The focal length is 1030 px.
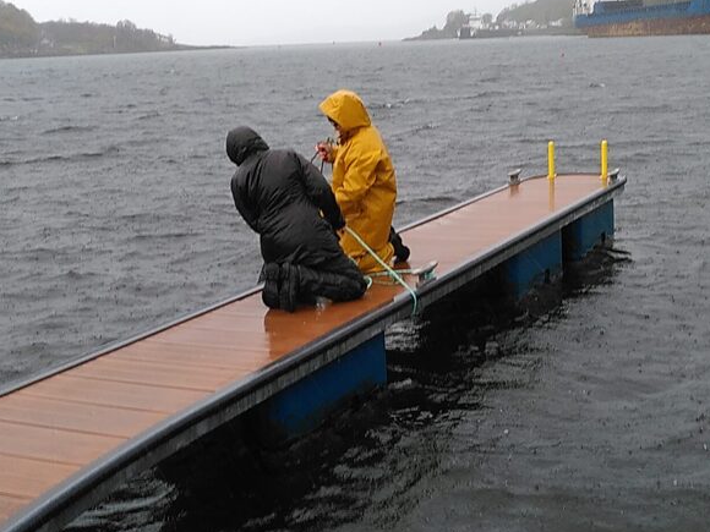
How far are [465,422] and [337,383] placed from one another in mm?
1195

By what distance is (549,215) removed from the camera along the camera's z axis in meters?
12.6

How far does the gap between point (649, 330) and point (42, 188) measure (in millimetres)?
17458

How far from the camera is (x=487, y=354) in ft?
34.2

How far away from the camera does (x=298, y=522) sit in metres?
7.08

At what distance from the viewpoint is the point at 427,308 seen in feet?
38.3

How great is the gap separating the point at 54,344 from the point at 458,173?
570 inches

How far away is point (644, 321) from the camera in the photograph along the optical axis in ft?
37.1

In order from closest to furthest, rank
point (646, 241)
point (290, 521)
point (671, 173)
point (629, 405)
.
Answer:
point (290, 521) < point (629, 405) < point (646, 241) < point (671, 173)

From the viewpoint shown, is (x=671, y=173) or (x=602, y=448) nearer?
(x=602, y=448)

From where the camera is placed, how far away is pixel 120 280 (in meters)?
15.0

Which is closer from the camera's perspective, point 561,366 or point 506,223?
point 561,366

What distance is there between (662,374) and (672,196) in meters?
10.4

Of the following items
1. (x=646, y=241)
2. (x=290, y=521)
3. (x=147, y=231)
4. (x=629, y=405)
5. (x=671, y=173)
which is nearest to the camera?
(x=290, y=521)

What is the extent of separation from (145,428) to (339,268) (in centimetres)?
283

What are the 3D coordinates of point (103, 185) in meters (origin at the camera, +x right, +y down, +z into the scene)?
(-5.98, -1.93, 24.82)

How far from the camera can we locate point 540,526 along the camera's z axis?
6890 millimetres

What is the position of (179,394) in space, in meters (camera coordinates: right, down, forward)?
(-1.18, 0.86, 6.99)

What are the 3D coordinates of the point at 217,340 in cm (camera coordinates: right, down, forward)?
(-109, 59, 823)

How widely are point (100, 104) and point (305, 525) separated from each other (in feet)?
177

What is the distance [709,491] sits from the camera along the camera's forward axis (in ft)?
23.8

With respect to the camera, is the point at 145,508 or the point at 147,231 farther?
the point at 147,231

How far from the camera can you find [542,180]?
52.1 ft
